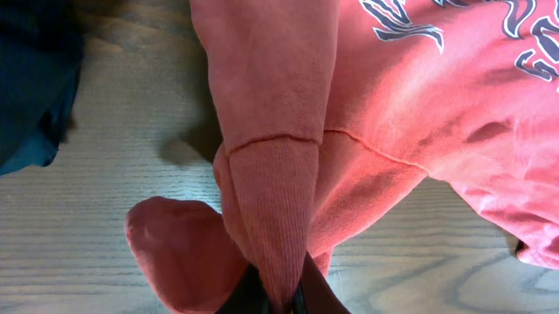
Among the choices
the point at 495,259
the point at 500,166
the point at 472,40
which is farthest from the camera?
the point at 495,259

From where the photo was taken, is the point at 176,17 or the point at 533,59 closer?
the point at 176,17

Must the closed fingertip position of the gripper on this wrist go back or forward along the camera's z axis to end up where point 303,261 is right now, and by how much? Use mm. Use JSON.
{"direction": "back", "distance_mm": 17}

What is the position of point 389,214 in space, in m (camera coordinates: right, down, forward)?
(0.096, 0.051, 0.254)

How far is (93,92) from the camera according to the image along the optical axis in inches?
7.63

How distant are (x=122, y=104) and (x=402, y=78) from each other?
0.677 ft

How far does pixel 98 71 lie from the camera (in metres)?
0.19

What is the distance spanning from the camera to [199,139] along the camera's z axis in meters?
0.21

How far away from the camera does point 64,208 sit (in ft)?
0.67

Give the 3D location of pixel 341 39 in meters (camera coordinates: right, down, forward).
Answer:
(0.045, -0.088, 0.209)

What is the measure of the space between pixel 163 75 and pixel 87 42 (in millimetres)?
51

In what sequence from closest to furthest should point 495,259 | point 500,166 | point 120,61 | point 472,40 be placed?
point 120,61, point 472,40, point 500,166, point 495,259

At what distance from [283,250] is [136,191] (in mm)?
170

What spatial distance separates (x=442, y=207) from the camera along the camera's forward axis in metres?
0.26

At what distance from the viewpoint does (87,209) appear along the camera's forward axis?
20.6cm

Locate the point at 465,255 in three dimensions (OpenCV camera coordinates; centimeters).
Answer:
(18.3, 9.7, 27.9)

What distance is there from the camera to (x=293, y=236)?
82 millimetres

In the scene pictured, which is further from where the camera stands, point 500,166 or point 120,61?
point 500,166

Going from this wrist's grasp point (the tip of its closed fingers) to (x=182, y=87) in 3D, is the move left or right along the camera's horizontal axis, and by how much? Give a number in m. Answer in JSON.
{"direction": "left", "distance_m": 0.071}

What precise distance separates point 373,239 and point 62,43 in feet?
0.90

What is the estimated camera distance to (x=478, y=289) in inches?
11.42

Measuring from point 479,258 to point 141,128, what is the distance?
1.096 ft

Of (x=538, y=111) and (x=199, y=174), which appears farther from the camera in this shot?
(x=538, y=111)

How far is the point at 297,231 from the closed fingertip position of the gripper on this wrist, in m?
0.02

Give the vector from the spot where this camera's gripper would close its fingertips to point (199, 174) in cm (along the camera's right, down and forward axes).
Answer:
(-6.2, -2.1, 12.1)

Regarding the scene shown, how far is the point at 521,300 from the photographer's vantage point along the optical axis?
305mm

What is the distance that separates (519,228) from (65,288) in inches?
15.67
